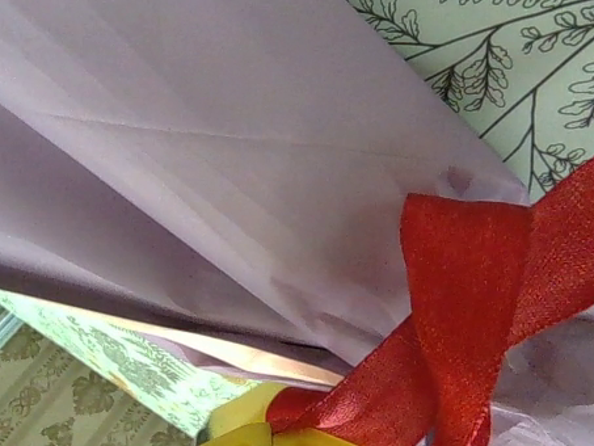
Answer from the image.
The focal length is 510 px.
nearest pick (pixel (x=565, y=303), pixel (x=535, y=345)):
Pixel (x=565, y=303).
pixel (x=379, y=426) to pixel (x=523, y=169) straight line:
6.6 cm.
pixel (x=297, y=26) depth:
9.3 cm.
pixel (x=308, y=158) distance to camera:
9.4 cm.
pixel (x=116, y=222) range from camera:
10.5 cm.
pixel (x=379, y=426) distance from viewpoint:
9.0 cm.
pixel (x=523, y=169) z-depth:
11.7 cm.
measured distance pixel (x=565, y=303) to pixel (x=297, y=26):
6.4 cm.
